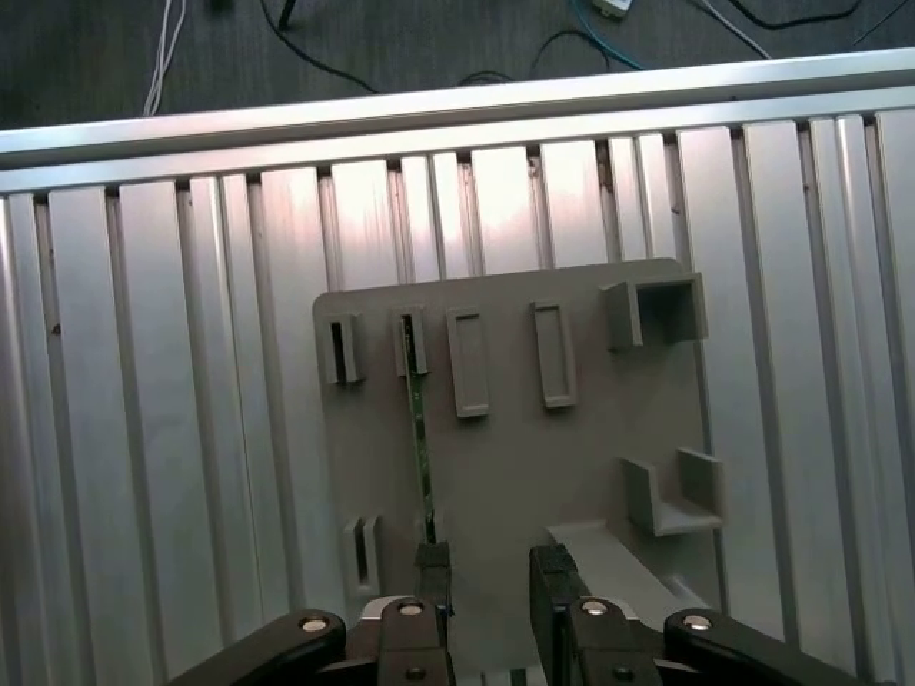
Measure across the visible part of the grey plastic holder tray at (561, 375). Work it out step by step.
Physical size ≈ 20.4 cm
Edges: (334, 489), (701, 452)
Apparent size = sqrt((701 - 334)^2 + (489 - 452)^2) = 369 px
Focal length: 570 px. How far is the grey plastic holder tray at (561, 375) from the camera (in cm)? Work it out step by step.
Depth = focal length * physical size / apparent size = 570 * 20.4 / 369 = 31.5 cm
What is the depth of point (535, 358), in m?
0.312
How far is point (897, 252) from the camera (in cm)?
32.5
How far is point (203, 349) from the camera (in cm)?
31.7
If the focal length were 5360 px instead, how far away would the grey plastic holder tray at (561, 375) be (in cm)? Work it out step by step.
Depth = focal length * physical size / apparent size = 5360 * 20.4 / 369 = 296.3 cm
